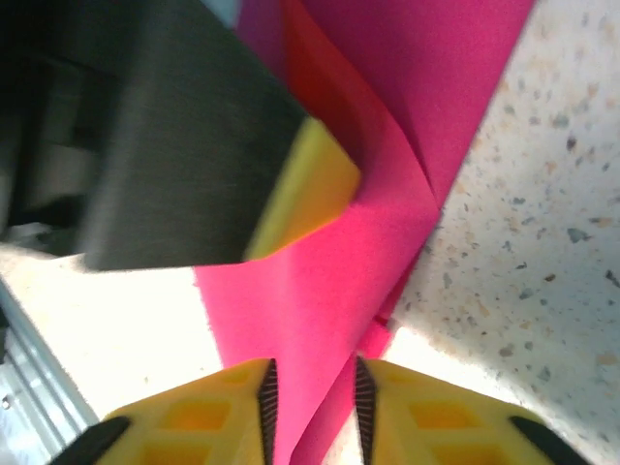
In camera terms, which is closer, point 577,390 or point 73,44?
point 73,44

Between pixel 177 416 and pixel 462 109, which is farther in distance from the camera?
pixel 462 109

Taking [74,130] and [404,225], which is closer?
[74,130]

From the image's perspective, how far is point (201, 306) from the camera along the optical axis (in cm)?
16.7

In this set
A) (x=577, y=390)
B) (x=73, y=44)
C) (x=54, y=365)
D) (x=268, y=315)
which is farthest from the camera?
(x=54, y=365)

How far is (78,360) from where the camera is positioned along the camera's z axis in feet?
0.80

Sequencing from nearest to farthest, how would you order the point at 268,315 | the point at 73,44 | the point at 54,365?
the point at 73,44 < the point at 268,315 < the point at 54,365

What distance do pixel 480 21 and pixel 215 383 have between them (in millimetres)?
105

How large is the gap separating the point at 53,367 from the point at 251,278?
8.46 inches

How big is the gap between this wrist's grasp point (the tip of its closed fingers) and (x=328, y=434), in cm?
5.7

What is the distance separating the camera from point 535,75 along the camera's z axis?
0.09 metres

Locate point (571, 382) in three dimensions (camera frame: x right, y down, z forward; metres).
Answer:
(0.064, 0.036, 0.093)

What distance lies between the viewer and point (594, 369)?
9.0cm

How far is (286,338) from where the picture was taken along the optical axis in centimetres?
13.9

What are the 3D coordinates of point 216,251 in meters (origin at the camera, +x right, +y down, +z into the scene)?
(-0.021, 0.003, 0.084)

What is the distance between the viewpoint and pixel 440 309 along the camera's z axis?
0.357 ft

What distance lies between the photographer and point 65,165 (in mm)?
78

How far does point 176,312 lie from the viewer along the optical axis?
17.8cm

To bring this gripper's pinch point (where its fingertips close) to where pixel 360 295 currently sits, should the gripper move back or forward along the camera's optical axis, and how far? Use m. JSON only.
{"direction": "forward", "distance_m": 0.027}

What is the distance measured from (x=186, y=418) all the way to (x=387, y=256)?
6.9 centimetres

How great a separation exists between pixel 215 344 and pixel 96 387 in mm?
124

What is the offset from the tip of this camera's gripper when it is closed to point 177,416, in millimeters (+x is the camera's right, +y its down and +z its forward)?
(-26, -1, -23)

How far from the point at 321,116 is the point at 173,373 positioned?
0.469 ft

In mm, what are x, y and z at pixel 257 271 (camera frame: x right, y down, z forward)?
(-21, 13, 145)

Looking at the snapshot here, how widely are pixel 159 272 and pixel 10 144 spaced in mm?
117

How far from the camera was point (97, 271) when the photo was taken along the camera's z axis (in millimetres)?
78

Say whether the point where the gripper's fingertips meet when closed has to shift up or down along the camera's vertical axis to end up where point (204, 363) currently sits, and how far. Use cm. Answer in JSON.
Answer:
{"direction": "down", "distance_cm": 2.3}
